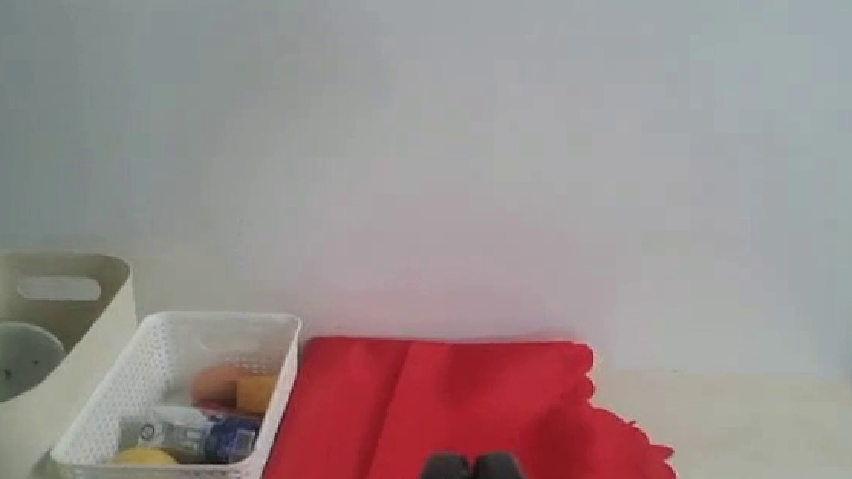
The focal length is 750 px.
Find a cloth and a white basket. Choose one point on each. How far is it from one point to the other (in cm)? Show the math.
Cloth: pixel (375, 404), depth ≈ 71.7 cm
White basket: pixel (172, 345), depth ≈ 73.6 cm
Gap in the image plane ≈ 20.7 cm
Depth gap = 73.6 − 71.7 = 1.9 cm
Total distance = √(gap in the image plane² + depth gap²) = √(20.7² + 1.9²) = 20.8 cm
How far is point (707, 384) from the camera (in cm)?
80.4
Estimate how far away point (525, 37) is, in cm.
64.2
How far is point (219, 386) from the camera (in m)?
0.721
